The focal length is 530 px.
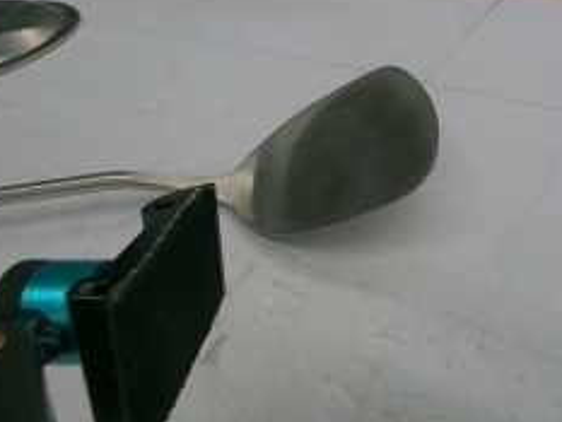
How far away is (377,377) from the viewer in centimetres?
14.1

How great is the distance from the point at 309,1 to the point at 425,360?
28.3 cm

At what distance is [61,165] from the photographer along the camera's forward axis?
0.246m

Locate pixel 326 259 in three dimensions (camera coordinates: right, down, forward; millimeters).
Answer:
(16, 16, 176)

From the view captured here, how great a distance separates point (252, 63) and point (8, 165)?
0.128 metres

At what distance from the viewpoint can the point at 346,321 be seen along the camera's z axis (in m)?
0.156

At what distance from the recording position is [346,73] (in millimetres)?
269

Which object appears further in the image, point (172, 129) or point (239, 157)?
point (172, 129)

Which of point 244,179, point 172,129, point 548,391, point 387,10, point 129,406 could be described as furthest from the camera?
point 387,10

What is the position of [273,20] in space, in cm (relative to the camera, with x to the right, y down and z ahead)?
(-0.4, -12.3, 33.9)

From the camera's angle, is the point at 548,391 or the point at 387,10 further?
the point at 387,10

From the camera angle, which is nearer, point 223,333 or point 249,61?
point 223,333

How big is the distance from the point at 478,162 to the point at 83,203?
158 mm

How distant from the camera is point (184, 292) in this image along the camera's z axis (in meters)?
0.086

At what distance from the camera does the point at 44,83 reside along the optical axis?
0.316 meters

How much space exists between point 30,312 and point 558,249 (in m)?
0.149

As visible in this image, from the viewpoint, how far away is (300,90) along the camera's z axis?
263mm

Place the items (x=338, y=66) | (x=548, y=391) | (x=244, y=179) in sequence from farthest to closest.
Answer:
(x=338, y=66), (x=244, y=179), (x=548, y=391)

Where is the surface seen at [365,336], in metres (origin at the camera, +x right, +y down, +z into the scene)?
(0.025, 0.036, 0.151)

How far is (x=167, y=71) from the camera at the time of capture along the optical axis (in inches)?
11.94

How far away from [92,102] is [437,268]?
206mm

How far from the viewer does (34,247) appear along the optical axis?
0.208 m

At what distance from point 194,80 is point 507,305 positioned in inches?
8.09
